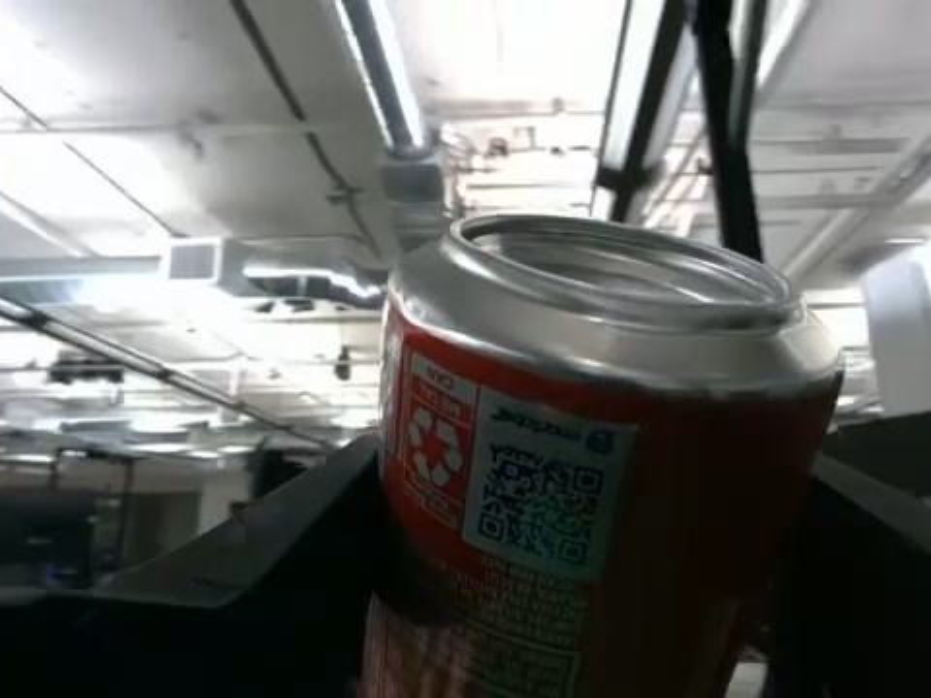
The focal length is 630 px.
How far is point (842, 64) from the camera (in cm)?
245.3
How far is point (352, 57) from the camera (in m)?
2.06
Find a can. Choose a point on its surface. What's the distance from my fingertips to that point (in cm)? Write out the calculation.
Where the fingertips would meet: pixel (575, 464), depth: about 11.0 cm
Can: pixel (590, 466), depth: about 7.1 cm
Forward = object depth - fingertip depth = 7.1 - 11.0 = -3.9 cm
Right of the fingertips: about -0.2 cm
Down from the fingertips: about -0.7 cm
Straight-line distance = sqrt(forward^2 + right^2 + down^2) = sqrt((-3.9)^2 + (-0.2)^2 + (-0.7)^2) = 4.0 cm
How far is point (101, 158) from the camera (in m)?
3.06
